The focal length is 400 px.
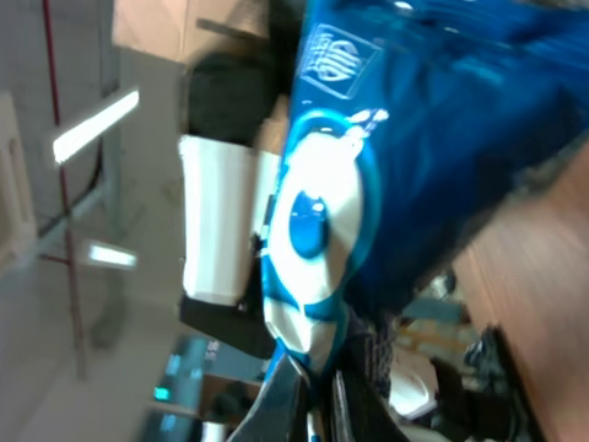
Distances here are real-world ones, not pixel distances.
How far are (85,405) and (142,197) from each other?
1.858 m

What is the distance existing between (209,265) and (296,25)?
22.1 cm

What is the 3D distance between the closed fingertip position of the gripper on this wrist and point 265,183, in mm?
243

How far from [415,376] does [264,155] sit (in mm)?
352

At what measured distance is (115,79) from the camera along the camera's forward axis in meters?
2.987

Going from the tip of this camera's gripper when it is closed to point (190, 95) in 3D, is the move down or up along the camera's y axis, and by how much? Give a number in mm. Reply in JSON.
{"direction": "up", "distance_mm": 121}

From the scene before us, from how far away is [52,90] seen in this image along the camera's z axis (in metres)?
2.859

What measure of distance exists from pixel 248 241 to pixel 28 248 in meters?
2.320

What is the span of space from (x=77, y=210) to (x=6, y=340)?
1038mm

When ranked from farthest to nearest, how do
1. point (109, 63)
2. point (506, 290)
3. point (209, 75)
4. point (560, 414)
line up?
point (109, 63)
point (506, 290)
point (560, 414)
point (209, 75)

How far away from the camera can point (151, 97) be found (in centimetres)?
311.4

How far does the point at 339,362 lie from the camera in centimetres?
8.5

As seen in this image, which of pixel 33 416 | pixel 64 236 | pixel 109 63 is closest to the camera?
pixel 109 63

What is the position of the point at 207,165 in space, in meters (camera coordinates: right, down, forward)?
(-0.065, -0.043, 0.307)

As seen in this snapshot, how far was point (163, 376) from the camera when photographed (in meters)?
3.685

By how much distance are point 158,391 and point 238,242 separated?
12.389 ft

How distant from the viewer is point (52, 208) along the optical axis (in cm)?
307.6

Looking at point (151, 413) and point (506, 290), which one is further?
point (151, 413)

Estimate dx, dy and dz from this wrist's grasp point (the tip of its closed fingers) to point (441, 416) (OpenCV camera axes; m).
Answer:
(0.179, 0.212, 0.394)

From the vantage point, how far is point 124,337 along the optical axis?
3.827m

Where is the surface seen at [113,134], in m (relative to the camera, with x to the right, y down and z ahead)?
(-1.439, -0.692, 3.260)

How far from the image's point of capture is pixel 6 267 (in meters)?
2.112

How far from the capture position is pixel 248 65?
0.878 feet

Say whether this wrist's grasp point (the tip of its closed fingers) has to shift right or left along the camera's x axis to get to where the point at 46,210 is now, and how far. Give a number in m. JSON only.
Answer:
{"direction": "left", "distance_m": 1.837}

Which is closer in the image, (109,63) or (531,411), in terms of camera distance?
(531,411)

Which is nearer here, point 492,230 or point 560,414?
point 560,414

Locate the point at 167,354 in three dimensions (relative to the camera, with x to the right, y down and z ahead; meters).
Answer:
(-1.192, 1.258, 3.838)
